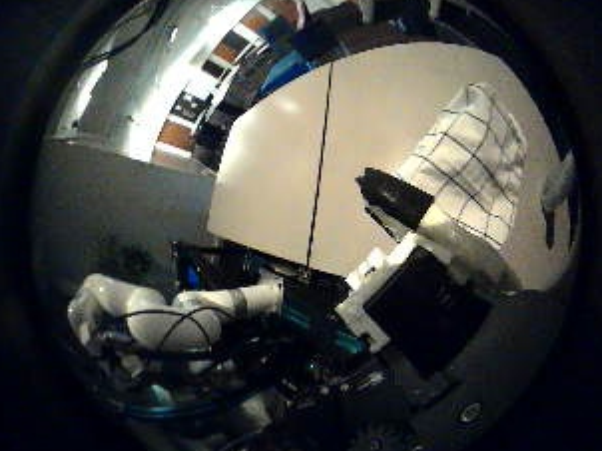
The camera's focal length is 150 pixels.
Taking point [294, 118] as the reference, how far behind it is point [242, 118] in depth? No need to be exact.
366 mm.

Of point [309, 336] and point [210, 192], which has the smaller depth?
Point [309, 336].

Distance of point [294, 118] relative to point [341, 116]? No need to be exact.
220 mm.

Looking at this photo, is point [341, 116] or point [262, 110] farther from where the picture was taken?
Point [262, 110].

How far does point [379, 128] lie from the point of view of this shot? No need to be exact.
304 mm.

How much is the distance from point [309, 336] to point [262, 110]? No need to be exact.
1067 mm.

